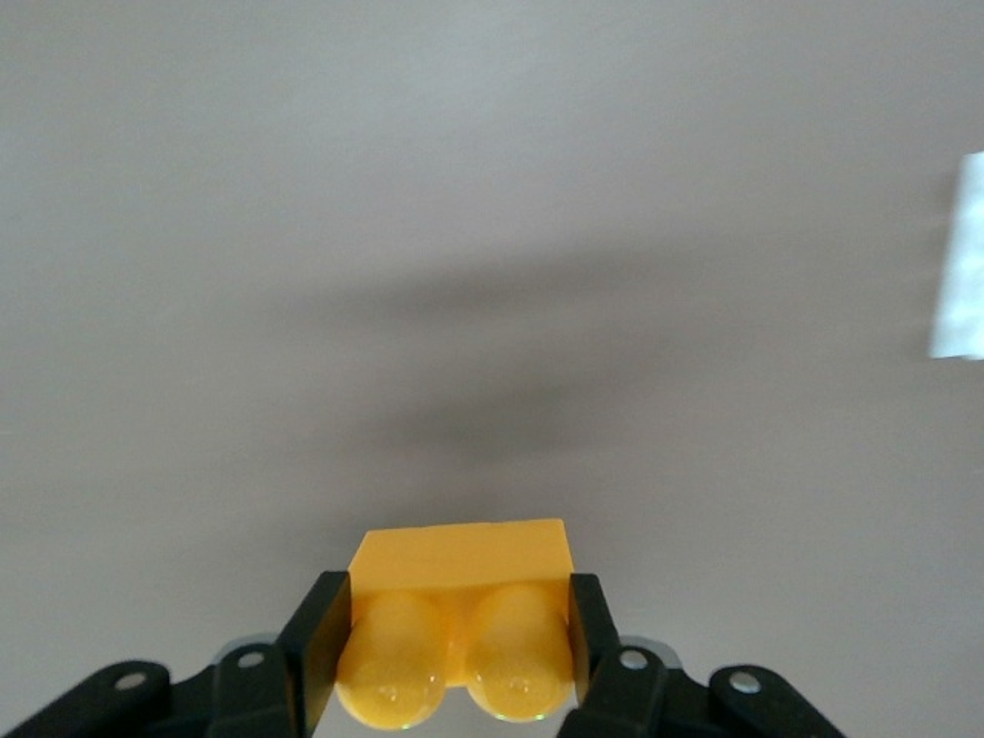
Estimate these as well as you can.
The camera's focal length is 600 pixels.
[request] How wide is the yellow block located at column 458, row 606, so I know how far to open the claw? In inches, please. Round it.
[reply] 2 in.
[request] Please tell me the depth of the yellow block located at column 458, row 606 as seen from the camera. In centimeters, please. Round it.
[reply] 15 cm.
